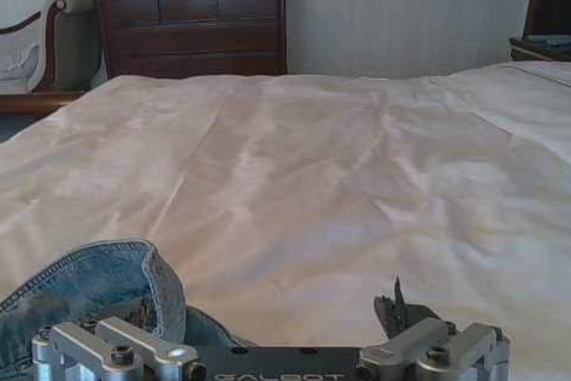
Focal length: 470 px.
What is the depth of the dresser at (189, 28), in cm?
290.2
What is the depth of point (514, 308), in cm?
46.4
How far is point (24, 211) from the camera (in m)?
0.678
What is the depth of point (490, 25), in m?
3.136
